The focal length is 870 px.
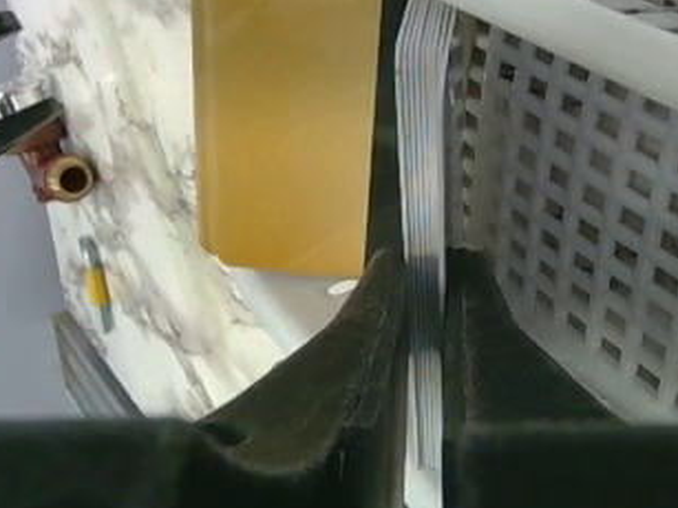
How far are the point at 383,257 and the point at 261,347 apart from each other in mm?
219

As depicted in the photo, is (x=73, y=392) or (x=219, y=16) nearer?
(x=219, y=16)

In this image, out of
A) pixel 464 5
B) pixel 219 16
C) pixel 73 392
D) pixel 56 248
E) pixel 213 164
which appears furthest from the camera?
pixel 73 392

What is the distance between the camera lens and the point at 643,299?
15.3cm

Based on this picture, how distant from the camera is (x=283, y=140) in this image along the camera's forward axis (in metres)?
0.194

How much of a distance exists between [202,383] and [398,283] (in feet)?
1.092

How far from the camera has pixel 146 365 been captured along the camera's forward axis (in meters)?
0.536

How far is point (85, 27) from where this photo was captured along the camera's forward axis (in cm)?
46.6

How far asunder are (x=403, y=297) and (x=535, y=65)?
0.065m

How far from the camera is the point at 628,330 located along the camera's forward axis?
6.27 inches

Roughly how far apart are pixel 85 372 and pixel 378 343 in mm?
665

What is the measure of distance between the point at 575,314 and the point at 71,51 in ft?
1.327

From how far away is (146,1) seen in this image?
1.199 ft

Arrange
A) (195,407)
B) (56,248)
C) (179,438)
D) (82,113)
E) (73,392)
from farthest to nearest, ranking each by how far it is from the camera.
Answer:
(73,392), (56,248), (82,113), (195,407), (179,438)

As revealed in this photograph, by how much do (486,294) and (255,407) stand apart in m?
0.043

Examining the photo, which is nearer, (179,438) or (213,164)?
(179,438)

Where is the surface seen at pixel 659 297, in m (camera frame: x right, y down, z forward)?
(0.057, 0.008, 0.150)

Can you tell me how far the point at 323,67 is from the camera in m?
0.183

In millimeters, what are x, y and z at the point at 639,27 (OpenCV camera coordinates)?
(34, -26, 94)

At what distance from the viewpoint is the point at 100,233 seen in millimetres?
552

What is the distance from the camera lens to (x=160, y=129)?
15.59 inches

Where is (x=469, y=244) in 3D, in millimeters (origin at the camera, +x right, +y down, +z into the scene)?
(30, -2, 200)

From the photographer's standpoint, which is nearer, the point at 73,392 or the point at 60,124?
the point at 60,124
